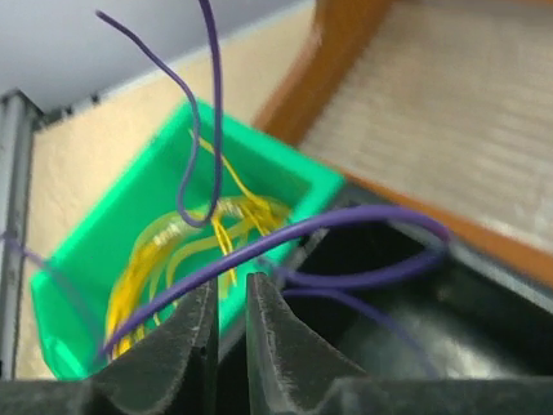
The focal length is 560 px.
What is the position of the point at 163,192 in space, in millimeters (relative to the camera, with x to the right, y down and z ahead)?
(-67, -9, 328)

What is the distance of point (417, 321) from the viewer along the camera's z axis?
0.286m

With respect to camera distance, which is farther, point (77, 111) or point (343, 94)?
point (77, 111)

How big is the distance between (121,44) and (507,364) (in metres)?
0.406

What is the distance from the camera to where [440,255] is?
221 mm

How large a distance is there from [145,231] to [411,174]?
0.528ft

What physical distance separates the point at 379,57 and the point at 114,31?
242mm

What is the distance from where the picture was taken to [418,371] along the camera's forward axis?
0.274 meters

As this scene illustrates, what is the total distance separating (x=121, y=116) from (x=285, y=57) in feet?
0.477

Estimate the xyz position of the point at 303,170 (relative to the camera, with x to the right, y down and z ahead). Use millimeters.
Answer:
(12, -17, 264)

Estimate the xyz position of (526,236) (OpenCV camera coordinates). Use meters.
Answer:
(0.127, 0.015, 0.295)

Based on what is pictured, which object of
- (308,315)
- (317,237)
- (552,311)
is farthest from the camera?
(308,315)

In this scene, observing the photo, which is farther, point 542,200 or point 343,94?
point 343,94

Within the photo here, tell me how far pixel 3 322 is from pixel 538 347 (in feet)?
1.174

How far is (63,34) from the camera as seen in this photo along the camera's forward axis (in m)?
0.482

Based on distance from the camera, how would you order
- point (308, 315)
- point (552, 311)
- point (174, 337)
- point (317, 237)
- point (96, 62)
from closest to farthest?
point (174, 337) < point (552, 311) < point (317, 237) < point (308, 315) < point (96, 62)

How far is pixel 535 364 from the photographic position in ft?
0.809

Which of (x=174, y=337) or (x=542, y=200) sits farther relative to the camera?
(x=542, y=200)

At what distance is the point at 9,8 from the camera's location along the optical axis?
0.453 metres

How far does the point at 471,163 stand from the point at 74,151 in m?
0.314

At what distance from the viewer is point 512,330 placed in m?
0.235

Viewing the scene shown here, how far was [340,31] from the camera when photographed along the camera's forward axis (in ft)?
1.196

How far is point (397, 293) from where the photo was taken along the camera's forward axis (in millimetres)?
295
